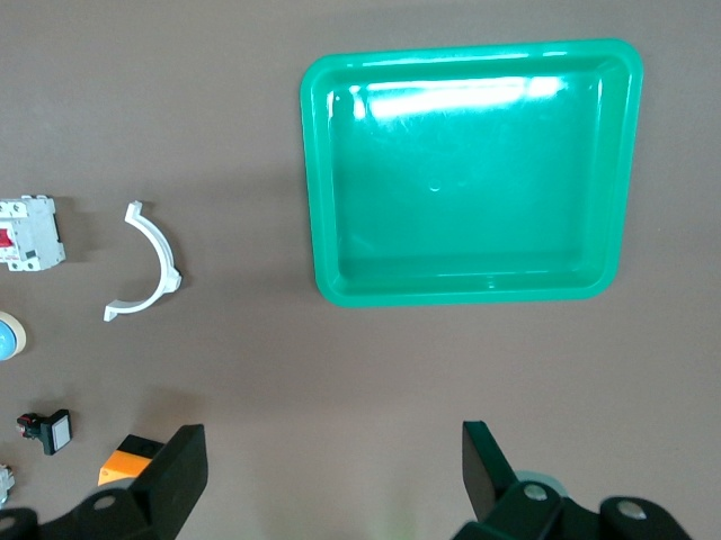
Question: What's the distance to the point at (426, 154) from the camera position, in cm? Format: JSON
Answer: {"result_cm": 46.9}

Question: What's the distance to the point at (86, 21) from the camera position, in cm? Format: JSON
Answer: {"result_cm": 43.8}

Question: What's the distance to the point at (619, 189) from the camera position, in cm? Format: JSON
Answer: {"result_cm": 44.7}

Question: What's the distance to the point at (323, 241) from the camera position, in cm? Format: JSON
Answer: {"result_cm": 47.9}

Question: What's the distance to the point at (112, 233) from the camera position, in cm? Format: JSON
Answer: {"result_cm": 50.7}

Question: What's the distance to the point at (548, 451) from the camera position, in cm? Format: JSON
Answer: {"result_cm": 58.4}

